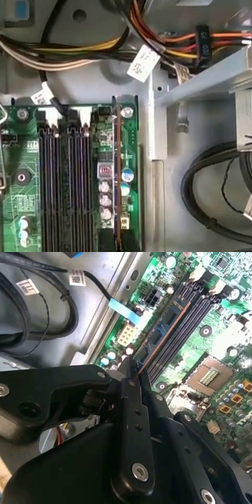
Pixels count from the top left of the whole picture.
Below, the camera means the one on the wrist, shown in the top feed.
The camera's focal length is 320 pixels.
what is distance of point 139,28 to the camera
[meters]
0.188 m.
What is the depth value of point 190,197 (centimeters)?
23.6 cm.
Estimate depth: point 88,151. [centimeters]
21.4 cm.
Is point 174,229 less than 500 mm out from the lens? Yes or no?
Yes.
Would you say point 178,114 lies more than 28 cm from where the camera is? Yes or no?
No.
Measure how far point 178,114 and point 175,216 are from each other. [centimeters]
7.7 cm.
